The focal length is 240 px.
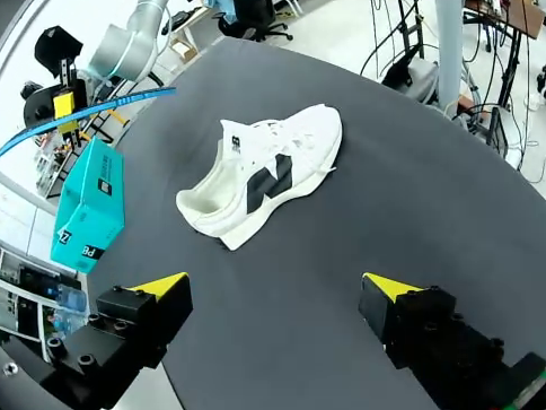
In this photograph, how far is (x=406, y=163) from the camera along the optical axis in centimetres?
30.9

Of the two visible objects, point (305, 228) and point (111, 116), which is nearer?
point (305, 228)

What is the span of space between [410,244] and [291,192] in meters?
0.19

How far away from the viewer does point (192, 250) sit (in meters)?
0.43

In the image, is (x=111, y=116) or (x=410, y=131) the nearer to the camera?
(x=410, y=131)

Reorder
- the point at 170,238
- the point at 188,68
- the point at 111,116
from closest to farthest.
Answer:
the point at 170,238 → the point at 188,68 → the point at 111,116

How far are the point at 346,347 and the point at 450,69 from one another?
863mm

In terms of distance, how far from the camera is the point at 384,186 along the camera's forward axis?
0.31 m

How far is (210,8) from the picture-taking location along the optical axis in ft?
6.17

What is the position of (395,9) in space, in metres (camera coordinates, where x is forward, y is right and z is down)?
(1.656, 1.328, -2.075)

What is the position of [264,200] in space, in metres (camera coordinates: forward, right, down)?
(0.346, -0.012, -0.006)

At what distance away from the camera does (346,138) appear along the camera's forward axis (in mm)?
374

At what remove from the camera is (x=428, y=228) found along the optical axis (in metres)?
0.26

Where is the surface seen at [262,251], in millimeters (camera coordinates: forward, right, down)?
(362, -16, 71)

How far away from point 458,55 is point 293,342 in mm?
895

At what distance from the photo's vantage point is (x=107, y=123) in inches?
107.54

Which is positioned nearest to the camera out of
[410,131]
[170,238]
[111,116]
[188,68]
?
[410,131]

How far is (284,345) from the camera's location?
28.6 centimetres

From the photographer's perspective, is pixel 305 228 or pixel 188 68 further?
pixel 188 68

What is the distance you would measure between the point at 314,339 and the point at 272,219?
0.19 metres

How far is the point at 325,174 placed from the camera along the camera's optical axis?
13.94 inches

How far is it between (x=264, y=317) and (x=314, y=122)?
297mm

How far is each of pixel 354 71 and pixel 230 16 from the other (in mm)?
1393
